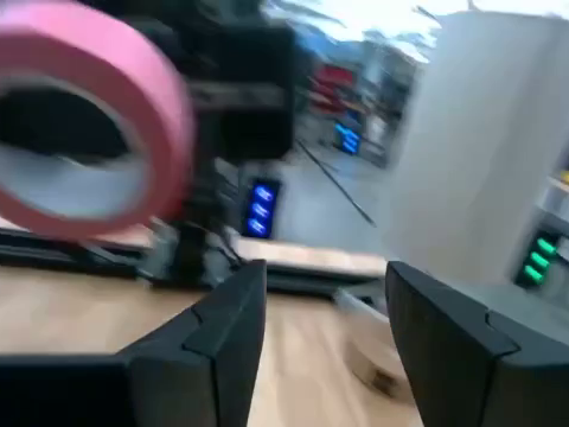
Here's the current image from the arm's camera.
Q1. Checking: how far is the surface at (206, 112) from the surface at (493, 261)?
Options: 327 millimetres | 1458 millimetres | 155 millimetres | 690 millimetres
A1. 327 millimetres

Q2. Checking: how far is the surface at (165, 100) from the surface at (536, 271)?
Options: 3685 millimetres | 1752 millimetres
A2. 3685 millimetres

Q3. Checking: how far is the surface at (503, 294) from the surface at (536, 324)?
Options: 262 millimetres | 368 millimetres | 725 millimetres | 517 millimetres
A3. 368 millimetres

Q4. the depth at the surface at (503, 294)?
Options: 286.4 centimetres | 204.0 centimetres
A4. 286.4 centimetres

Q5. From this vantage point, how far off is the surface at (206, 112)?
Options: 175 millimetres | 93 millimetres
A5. 175 millimetres

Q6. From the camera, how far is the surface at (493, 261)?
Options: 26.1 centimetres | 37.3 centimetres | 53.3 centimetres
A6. 37.3 centimetres

